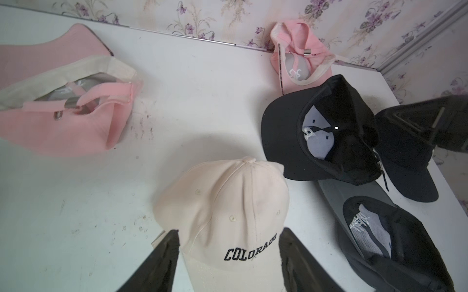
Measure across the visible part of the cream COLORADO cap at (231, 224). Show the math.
Real size ≈ 17.3 cm
Edge pixels: (159, 224), (283, 224)
Size in pixels = 283 - 159 = 124 px
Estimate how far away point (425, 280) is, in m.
0.281
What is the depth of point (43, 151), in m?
0.214
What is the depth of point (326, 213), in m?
0.336
